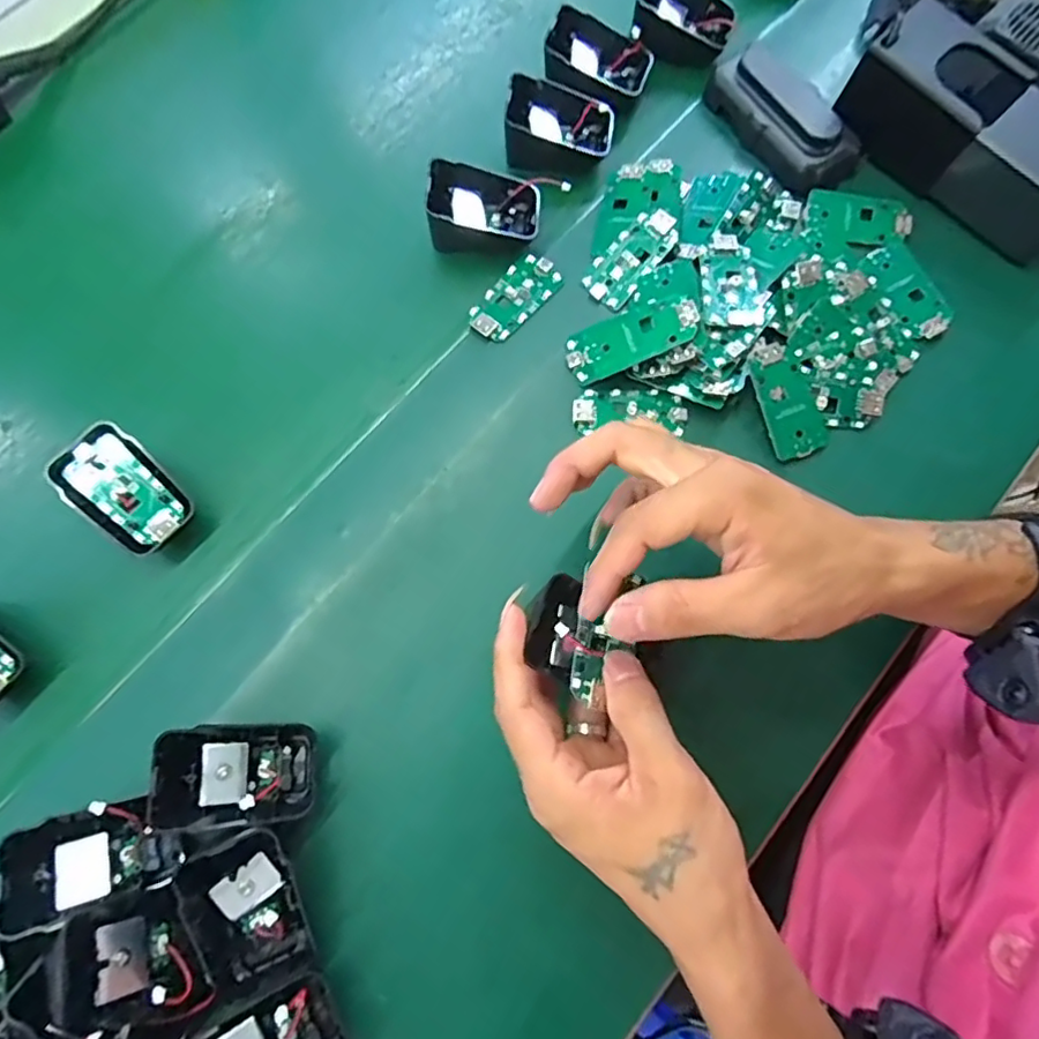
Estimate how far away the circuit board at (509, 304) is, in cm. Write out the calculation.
Edge pixels: (551, 260), (479, 335)
Real span ≈ 6.4 cm
Span in pixels = √((551 - 479)² + (335 - 260)²) = 104 px
Focal length ≈ 640 px
Depth = focal length × real span / span in pixels = 640 × 6.4 / 104 = 39.4 cm
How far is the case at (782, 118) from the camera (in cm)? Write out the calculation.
Edge pixels: (724, 61), (843, 180)
Real span ≈ 10.8 cm
Span in pixels = √((843 - 724)² + (180 - 61)²) = 168 px
Depth = focal length × real span / span in pixels = 640 × 10.8 / 168 = 41.1 cm
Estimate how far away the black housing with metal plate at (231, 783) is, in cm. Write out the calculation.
Edge pixels: (151, 779), (314, 775)
Real span ≈ 7.6 cm
Span in pixels = √((314 - 151)² + (779 - 775)²) = 163 px
Depth = focal length × real span / span in pixels = 640 × 7.6 / 163 = 29.8 cm
